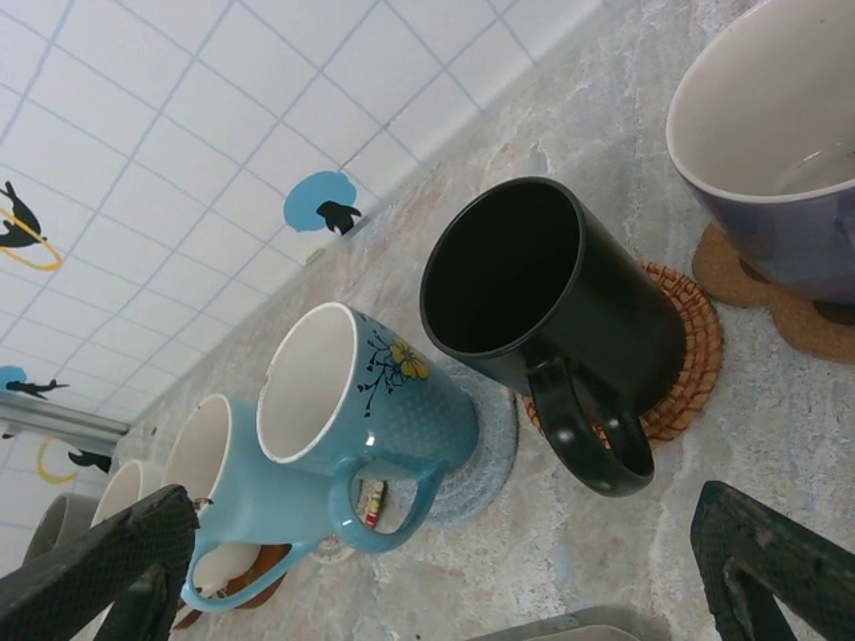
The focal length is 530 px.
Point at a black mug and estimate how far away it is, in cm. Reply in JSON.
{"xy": [532, 297], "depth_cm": 26.4}
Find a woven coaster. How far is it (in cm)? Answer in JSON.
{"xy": [665, 421], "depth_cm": 23.2}
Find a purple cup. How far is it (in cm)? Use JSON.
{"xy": [762, 114], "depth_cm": 20.0}
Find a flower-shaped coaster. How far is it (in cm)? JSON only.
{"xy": [818, 327], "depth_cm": 20.5}
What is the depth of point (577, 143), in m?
0.352
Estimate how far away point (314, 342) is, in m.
0.286
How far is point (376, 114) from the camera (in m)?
0.477
